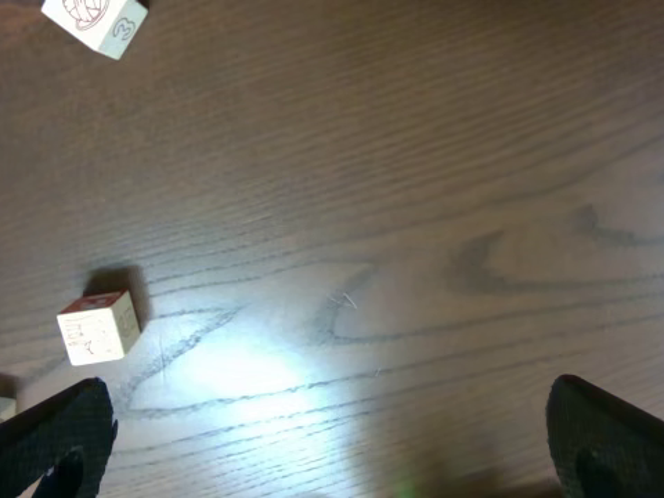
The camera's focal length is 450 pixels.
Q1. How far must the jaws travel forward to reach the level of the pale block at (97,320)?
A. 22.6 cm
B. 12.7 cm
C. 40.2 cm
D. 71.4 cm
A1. B

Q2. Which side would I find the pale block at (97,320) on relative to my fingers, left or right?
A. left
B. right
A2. A

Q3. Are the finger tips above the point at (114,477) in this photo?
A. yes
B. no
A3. A

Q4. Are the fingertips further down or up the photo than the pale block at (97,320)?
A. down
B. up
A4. A

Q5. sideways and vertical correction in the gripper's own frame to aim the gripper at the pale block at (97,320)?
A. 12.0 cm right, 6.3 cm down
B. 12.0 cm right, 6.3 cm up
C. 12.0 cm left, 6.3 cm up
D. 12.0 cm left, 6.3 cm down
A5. D

